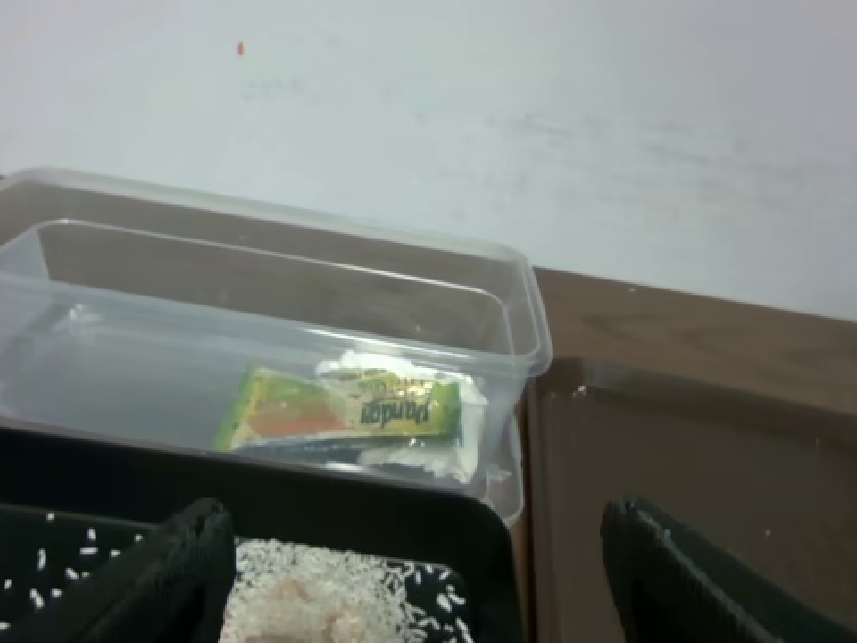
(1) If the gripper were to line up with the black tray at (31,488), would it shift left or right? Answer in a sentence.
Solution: Measured against the claw, the black tray at (31,488) lies left.
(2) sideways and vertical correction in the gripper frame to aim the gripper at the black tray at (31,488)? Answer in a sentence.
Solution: The in-plane displacement from the gripper axis to the black tray at (31,488) amounts to 0.179 meters left and 0.116 meters down.
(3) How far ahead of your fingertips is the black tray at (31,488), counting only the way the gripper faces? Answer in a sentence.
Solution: In the pointing direction, the distance still to close between the jaws and the black tray at (31,488) is 0.136 meters.
